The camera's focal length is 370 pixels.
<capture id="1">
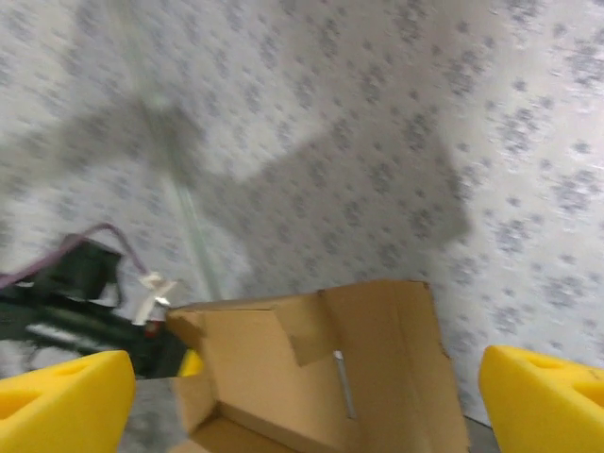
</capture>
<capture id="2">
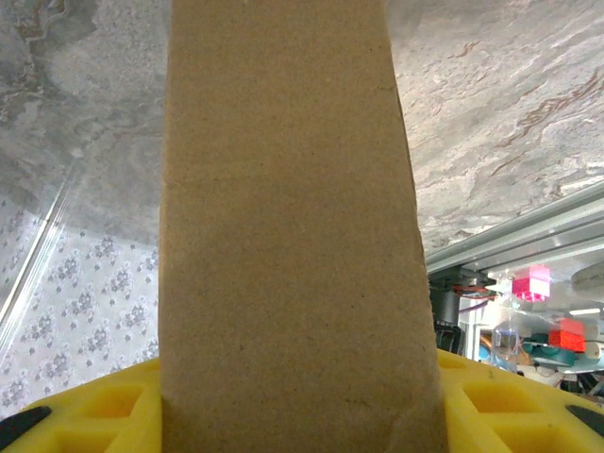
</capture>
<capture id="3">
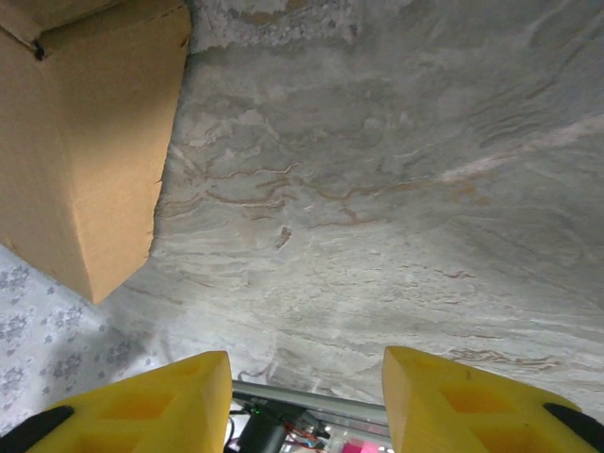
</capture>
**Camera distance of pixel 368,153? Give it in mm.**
It's 135 millimeters away.

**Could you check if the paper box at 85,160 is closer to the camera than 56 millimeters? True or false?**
false

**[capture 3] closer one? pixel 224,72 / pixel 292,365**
Pixel 224,72 is closest.

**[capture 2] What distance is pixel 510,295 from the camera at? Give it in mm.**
581 millimeters, roughly.

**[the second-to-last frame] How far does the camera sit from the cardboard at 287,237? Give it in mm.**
Approximately 72 millimeters.

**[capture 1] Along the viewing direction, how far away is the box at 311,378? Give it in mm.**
Around 324 millimeters.

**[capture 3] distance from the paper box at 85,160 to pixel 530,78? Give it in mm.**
About 150 millimeters, straight-line.

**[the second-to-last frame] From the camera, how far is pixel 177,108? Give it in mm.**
79 millimeters from the camera.

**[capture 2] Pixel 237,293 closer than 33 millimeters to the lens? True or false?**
false

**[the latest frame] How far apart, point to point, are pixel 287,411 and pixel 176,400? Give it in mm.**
Looks like 491 millimeters.

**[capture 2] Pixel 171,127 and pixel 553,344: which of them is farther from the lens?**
It would be pixel 553,344.

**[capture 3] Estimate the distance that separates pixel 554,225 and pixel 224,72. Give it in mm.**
129 millimeters or so.

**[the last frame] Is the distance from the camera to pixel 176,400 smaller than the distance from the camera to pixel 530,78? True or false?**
true

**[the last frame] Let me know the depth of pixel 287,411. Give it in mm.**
It's roughly 505 millimeters from the lens.

